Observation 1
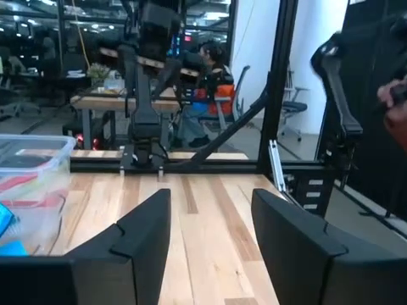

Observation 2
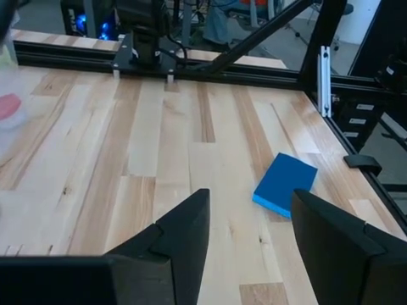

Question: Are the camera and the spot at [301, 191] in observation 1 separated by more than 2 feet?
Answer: yep

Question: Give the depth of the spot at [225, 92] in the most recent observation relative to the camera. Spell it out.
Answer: two feet

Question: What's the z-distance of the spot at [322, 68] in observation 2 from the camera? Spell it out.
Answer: two feet

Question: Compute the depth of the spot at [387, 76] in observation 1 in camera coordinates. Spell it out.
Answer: seven feet

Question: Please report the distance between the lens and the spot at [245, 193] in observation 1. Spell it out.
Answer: two feet

